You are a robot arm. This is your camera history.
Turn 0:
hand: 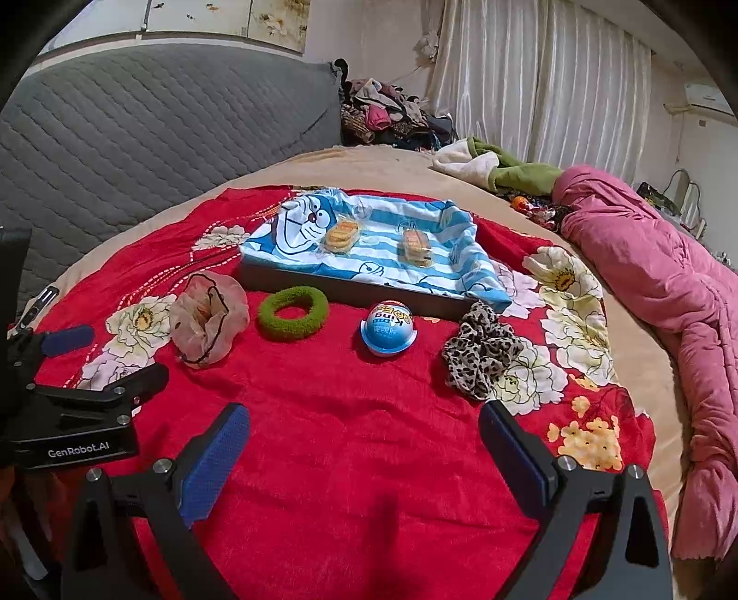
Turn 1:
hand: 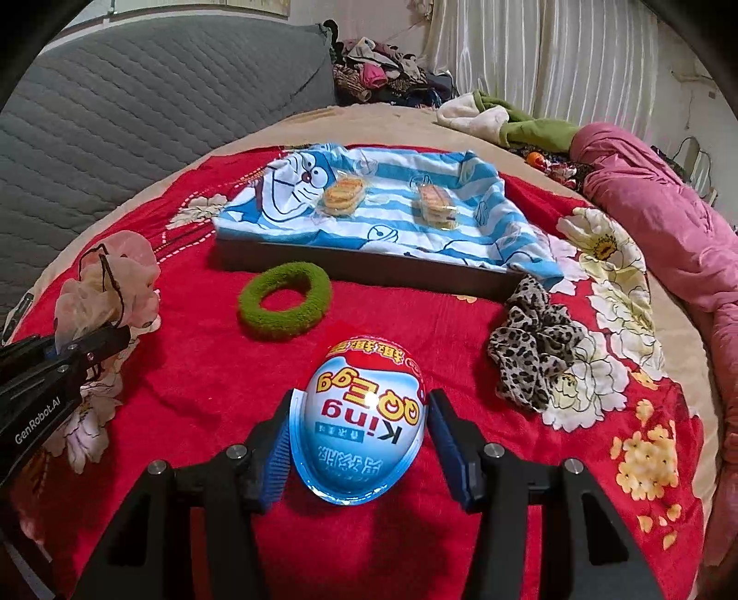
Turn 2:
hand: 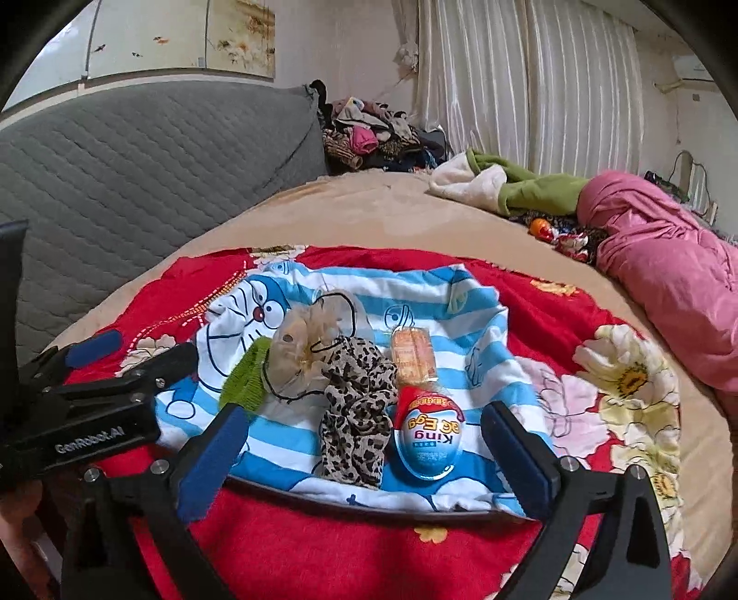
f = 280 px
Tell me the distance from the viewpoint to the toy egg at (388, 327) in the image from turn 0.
24.9 centimetres

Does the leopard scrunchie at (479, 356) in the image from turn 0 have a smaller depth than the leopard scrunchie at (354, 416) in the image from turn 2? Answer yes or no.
No

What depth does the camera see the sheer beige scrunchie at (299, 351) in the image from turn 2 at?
22.4 centimetres

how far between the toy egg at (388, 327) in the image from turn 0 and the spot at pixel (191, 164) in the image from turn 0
84.7 centimetres

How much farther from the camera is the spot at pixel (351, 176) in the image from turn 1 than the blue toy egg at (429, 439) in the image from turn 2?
18.5 centimetres

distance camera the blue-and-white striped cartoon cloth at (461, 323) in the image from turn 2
29.0 centimetres

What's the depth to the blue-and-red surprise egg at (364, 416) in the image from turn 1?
8.2 centimetres

